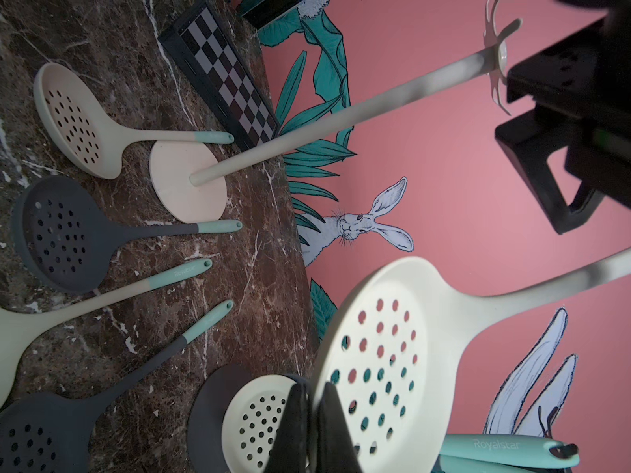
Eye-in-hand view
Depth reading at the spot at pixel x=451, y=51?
Somewhere near 55.9 cm.
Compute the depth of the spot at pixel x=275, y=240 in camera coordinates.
That's 60.5 cm.
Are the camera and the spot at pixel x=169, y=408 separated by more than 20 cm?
yes
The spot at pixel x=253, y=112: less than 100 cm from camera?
yes
